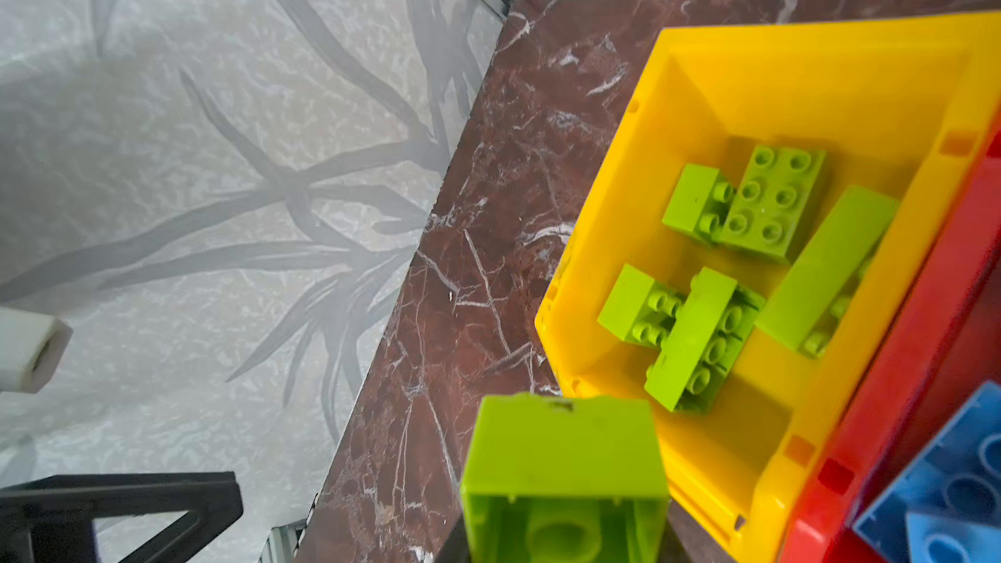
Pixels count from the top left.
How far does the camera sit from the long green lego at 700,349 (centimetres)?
18.4

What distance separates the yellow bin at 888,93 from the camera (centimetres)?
13.9

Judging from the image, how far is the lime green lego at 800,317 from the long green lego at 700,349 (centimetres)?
4.2

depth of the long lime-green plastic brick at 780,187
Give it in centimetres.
18.6

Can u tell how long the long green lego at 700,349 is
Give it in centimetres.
6.3

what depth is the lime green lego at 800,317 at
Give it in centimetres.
16.2

